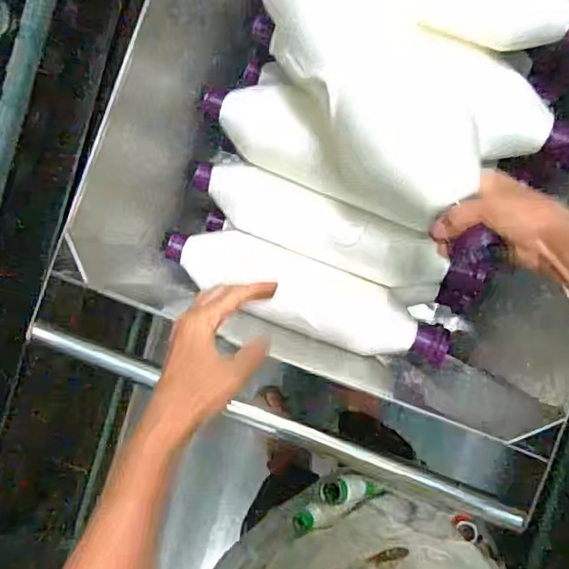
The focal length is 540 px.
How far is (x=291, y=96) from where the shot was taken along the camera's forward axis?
671 mm

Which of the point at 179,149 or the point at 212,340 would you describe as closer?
the point at 212,340

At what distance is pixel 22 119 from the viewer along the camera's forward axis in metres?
0.601

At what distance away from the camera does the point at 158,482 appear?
375 mm

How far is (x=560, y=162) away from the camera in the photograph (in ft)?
2.262

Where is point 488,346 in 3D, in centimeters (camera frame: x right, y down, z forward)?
(31.3, 9.5, 83.4)

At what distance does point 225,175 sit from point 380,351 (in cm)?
34.7

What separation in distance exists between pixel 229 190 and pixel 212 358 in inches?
16.91

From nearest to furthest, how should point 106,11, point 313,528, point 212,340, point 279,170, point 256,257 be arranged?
point 212,340, point 313,528, point 106,11, point 279,170, point 256,257

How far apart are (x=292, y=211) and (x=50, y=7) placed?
37.7cm

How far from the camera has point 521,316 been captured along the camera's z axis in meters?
0.782

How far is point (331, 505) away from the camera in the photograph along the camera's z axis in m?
0.522

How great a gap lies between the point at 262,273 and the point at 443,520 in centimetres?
41.5

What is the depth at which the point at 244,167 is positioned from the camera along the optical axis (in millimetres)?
766

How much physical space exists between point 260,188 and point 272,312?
181mm

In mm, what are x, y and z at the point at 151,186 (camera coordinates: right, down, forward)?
(-185, -136, 755)

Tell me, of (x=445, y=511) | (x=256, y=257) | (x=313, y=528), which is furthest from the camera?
(x=256, y=257)

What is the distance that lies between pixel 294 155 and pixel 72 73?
281 millimetres

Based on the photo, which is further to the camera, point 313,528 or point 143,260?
point 143,260

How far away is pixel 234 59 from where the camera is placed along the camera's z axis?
747mm

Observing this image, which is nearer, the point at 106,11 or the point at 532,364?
the point at 106,11

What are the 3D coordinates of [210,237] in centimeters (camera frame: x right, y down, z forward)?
(-11.0, -7.0, 80.9)

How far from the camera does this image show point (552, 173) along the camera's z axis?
0.695 meters
